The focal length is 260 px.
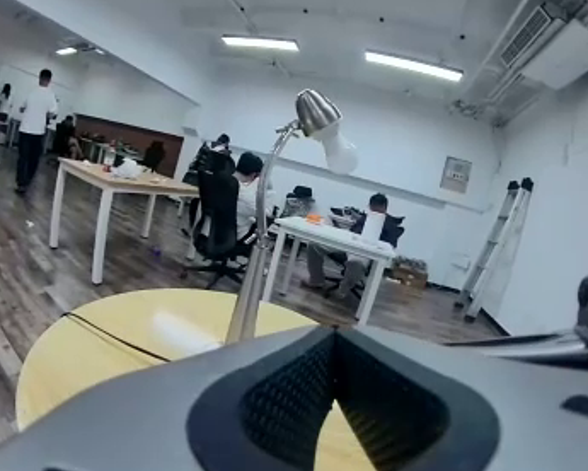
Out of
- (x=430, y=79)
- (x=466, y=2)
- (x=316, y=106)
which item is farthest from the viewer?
(x=430, y=79)

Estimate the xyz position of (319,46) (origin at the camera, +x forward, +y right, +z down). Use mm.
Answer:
(3443, 339, -3009)

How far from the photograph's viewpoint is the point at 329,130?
0.33 meters

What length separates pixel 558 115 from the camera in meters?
1.87

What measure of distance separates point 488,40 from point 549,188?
1953mm

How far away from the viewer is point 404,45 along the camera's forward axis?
2740 millimetres

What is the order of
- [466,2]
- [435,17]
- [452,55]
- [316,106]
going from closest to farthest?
[316,106], [466,2], [435,17], [452,55]

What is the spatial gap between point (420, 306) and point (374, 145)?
8.726 ft

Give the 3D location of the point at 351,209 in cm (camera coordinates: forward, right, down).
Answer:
(404.3, 92.9, -41.7)

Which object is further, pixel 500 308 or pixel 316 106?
pixel 500 308

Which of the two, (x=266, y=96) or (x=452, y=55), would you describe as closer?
(x=452, y=55)

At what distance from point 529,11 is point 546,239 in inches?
94.64

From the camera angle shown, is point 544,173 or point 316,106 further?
point 544,173

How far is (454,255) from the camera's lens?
3.79 m

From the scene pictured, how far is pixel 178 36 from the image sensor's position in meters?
3.62

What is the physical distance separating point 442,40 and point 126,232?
14.998 ft

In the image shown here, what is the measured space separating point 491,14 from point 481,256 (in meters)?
3.03

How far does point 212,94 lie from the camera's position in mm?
4862

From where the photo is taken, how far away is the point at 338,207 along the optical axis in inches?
171.33

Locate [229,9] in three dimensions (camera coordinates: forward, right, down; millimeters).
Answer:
(3060, -1125, -3411)

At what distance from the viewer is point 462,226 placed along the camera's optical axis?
3705 mm

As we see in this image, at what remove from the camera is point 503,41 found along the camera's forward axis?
5.851 ft

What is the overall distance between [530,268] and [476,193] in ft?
5.94
